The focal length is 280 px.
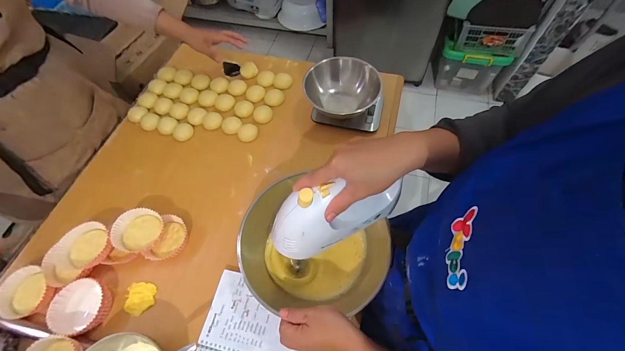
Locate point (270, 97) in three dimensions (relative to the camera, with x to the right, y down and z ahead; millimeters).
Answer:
(-115, -216, 761)

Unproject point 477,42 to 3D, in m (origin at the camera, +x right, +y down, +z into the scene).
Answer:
(0.859, -0.694, 1.440)

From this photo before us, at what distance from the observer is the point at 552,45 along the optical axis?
1312 millimetres

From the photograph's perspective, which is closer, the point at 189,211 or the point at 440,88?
the point at 189,211

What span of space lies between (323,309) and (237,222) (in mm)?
291

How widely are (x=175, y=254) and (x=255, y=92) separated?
466mm

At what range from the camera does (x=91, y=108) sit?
0.675m

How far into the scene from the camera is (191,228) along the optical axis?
0.605 meters

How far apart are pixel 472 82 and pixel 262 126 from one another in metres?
1.488

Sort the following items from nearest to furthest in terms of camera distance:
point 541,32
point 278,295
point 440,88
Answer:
1. point 278,295
2. point 541,32
3. point 440,88

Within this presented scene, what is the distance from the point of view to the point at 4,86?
523 mm

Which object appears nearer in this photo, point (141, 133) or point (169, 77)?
point (141, 133)

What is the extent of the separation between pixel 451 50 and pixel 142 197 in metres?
1.582

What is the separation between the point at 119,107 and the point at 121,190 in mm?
258

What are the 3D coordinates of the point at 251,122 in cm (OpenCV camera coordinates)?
(-16.4, -14.2, 74.5)

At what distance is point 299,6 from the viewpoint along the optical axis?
1816mm

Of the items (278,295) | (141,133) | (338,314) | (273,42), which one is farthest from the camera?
(273,42)

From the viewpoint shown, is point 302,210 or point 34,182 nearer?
point 302,210

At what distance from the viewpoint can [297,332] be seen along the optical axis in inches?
15.92

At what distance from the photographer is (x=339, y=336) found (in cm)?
38.4

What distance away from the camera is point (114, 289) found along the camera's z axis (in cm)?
56.1

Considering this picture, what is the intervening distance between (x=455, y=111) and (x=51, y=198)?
1.959 m

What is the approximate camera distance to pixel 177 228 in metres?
0.594
